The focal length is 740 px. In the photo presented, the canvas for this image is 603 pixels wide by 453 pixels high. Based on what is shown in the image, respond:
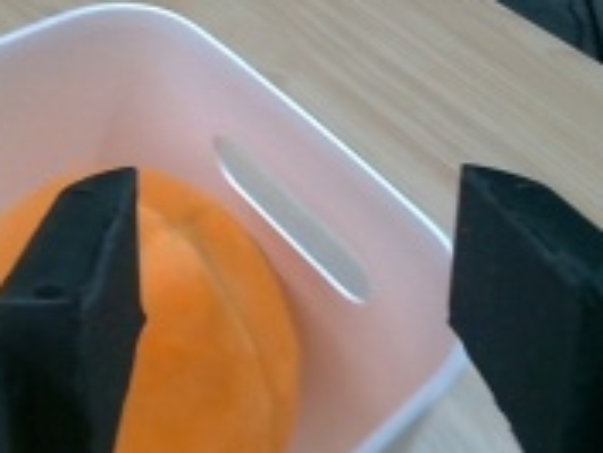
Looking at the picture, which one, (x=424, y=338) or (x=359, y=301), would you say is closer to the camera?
(x=424, y=338)

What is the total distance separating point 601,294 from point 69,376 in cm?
5.1

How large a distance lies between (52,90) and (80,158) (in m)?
0.037

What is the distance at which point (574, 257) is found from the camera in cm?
8.0

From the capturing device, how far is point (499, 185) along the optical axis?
0.096 metres

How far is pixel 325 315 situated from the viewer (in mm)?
261

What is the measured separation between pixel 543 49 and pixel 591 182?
0.360ft

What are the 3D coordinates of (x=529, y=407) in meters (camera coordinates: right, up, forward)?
(0.025, -0.020, 0.085)

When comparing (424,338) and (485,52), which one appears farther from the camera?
(485,52)

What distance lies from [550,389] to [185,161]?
0.220 meters

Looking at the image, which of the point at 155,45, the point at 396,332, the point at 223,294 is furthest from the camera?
the point at 155,45

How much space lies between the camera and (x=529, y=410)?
85 millimetres

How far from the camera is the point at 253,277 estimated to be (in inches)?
8.86

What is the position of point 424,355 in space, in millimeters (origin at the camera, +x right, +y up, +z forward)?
(35, -38, 225)

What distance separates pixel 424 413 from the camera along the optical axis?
0.584 ft

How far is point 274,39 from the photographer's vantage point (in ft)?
1.551

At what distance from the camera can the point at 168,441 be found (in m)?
0.198

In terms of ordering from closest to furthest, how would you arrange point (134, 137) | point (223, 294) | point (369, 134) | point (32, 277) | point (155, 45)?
point (32, 277) < point (223, 294) < point (155, 45) < point (134, 137) < point (369, 134)

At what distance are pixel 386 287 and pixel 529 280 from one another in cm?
14.6

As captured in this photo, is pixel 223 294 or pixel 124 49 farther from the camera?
pixel 124 49

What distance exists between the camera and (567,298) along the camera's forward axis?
0.076m

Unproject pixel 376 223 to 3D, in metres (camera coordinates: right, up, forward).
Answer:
(0.021, 0.001, 0.221)

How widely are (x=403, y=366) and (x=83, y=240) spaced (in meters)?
0.170
